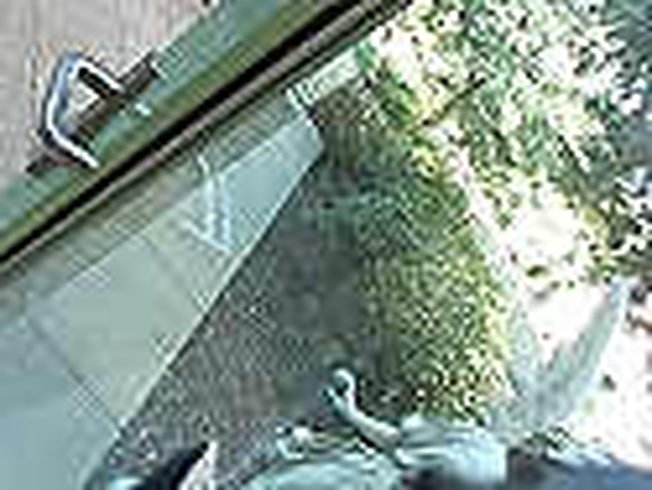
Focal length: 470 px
The spot at pixel 143,65 is how far from the camera? Answer in a sentence.
The estimated depth of the spot at pixel 143,65 from the camera is 43.7cm.

34cm: is the spot at pixel 326,310 farther than that from the camera?
yes

I'd like to know which is nearer the camera: the spot at pixel 294,299 or the spot at pixel 70,231. Answer in a sentence.
Comparing how far the spot at pixel 294,299 and the spot at pixel 70,231 are from the camera, the nearer is the spot at pixel 294,299.

what depth is the spot at pixel 153,80 at
Answer in a sentence.
Measured from the camera, the spot at pixel 153,80 is 42.4cm away.

What's the depth of the spot at pixel 258,284 in this frame? Answer in a sentence.
Looking through the camera, the spot at pixel 258,284 is about 52.3cm away.

Quick one: depth of the spot at pixel 18,216? Answer in a sentence.
In camera coordinates, the spot at pixel 18,216 has a depth of 57.6cm.

